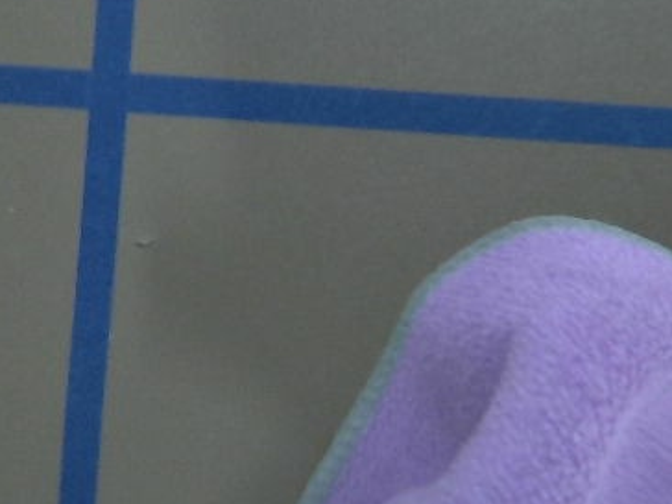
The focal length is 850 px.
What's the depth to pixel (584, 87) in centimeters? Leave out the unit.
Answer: 20.6
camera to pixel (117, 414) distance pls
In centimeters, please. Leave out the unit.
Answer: 22.7
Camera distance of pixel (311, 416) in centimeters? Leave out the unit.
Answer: 21.9
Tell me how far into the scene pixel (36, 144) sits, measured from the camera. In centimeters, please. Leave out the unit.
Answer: 22.7
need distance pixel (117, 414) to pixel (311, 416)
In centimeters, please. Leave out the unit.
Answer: 5.1
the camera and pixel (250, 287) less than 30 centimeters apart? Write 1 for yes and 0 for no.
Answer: 1
